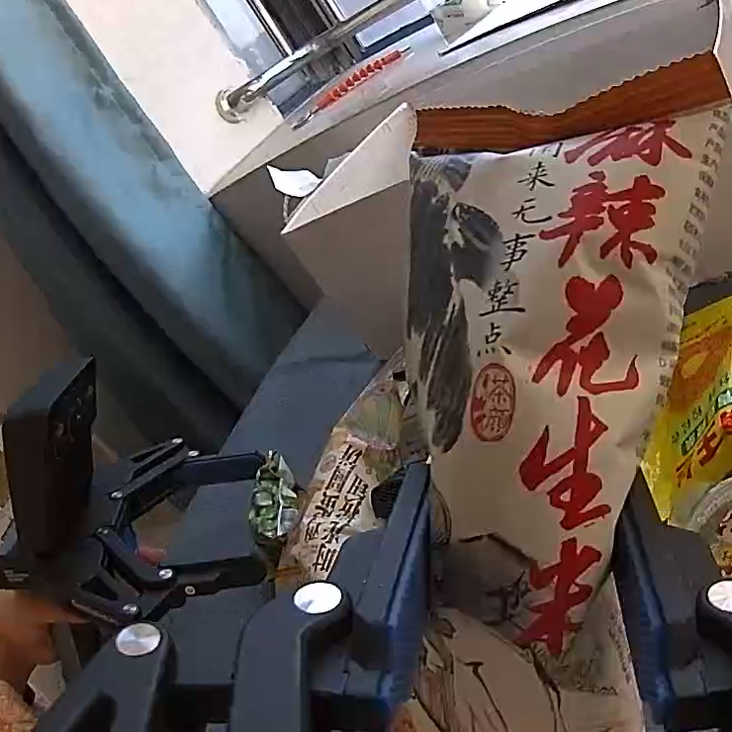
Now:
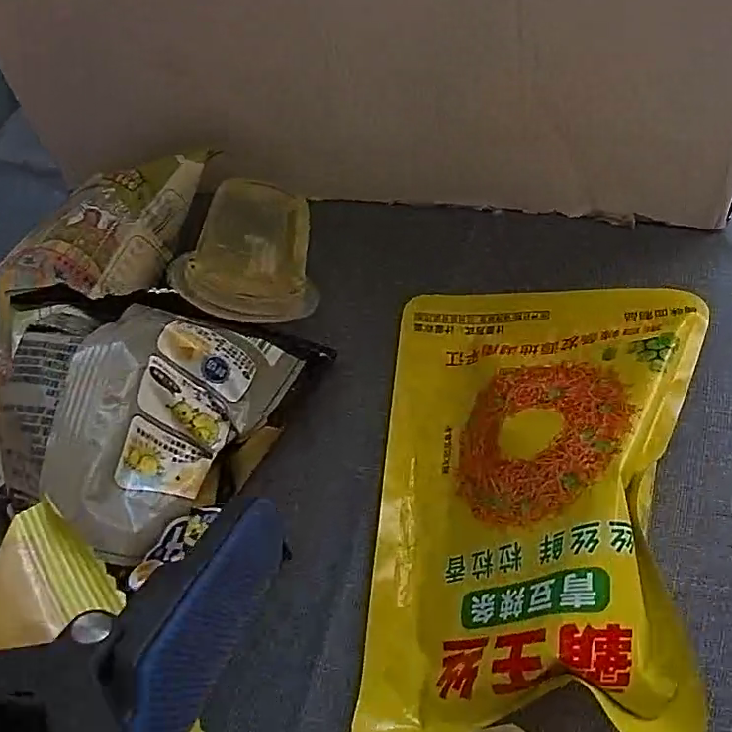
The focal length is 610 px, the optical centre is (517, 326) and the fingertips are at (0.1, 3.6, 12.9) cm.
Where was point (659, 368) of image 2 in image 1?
out of view
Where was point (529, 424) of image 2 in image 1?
[693, 362]
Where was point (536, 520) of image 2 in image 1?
[704, 390]
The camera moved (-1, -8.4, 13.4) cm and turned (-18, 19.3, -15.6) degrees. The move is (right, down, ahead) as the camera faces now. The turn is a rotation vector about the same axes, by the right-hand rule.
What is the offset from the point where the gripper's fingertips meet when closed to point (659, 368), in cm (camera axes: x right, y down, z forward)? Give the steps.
Match in image 1: out of view, so can't triangulate
Depth by eye ≈ 13.8 cm
Right of the camera = (x - centre x) · depth / focal length = (659 - 517) · 13.8 / 610 = 3.2 cm
Down from the camera = (y - centre y) · depth / focal length = (368 - 326) · 13.8 / 610 = 1.0 cm
Offset = (right, down, depth) - fingertips = (3.2, 1.0, 13.8) - (0.1, 3.6, 12.9) = (3.1, -2.6, 0.9) cm
Between the fingers? no
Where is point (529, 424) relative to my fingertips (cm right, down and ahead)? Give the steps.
Match in image 1: (693, 362)
Lens distortion: small
Without the rotation = (693, 362) rotated by (18, -19.3, 15.6) degrees = (496, 188)
Disparity in y = 188 - 424 = -236 px
Pixels from centre = 188 - 326 = -138 px
Depth = (focal length · move down - pixels from centre · move ahead) / disparity = (610 · (-8.4) - (-138) · 13.4) / (-236) = (-5124 - (-1849.2)) / (-236) = -3274.8 / (-236) = 13.9 cm
Right of the camera = (x - centre x) · depth / focal length = (529 - 517) · 13.9 / 610 = 0.3 cm
Down from the camera = (y - centre y) · depth / focal length = (424 - 326) · 13.9 / 610 = 2.2 cm
Offset = (right, down, depth) - fingertips = (0.3, 2.2, 13.9) - (0.1, 3.6, 12.9) = (0.2, -1.4, 1.0) cm
Between the fingers? maybe
